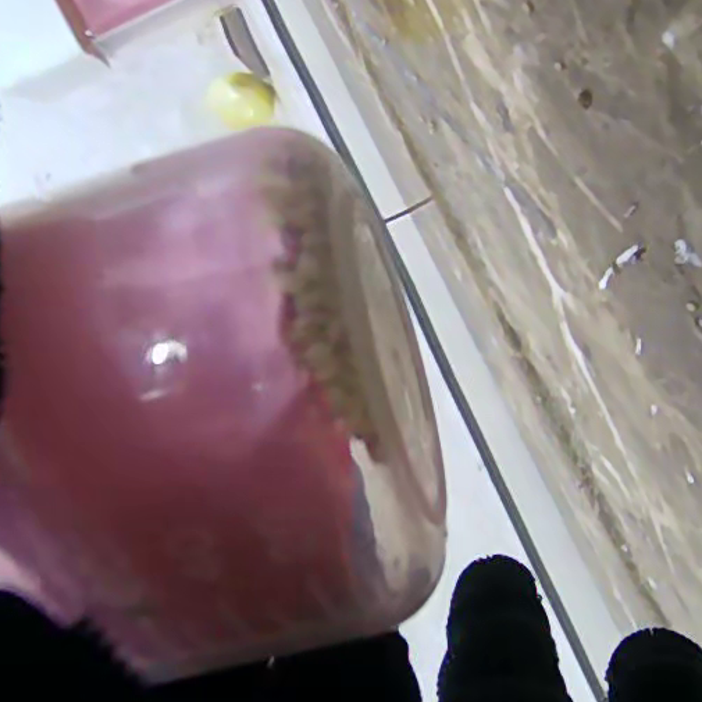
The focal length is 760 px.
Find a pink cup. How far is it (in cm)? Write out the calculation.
Pixel: (200, 405)
Opposite edges: (125, 168), (239, 664)
Span in pixels = √((239 - 125)² + (664 - 168)²) = 509 px
Actual span ≈ 6.2 cm
Distance from the camera = focal length × actual span / span in pixels = 760 × 6.2 / 509 = 9.3 cm
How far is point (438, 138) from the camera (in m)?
0.334
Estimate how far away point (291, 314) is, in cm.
8.4
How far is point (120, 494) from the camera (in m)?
0.087
